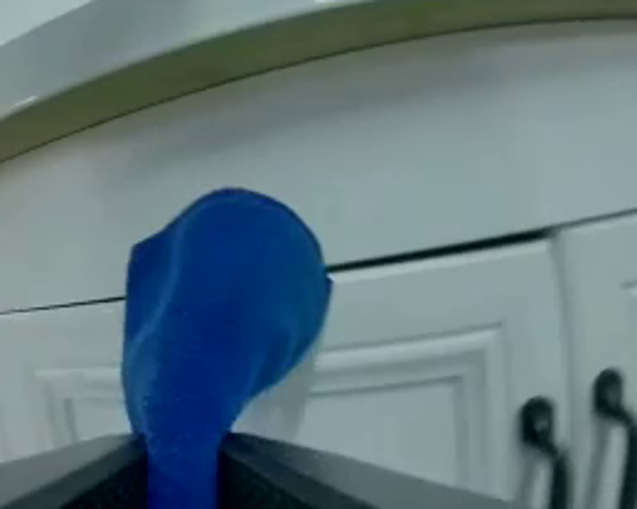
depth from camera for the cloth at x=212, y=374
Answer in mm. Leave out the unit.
94

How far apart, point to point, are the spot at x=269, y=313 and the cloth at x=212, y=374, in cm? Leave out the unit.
2.4

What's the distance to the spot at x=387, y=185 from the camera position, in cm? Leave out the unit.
15.9

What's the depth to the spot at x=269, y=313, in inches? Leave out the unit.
4.2

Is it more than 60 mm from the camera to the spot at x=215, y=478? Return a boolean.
true

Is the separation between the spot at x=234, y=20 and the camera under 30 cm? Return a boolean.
true

